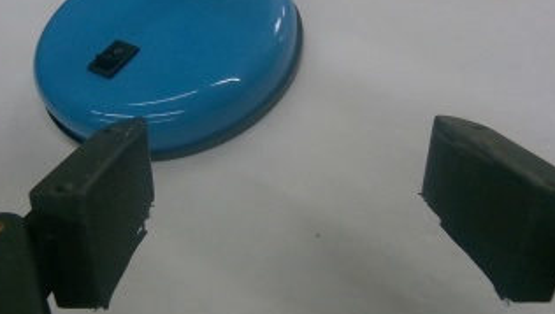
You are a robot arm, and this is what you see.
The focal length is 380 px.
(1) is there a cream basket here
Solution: no
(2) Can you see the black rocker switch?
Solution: yes
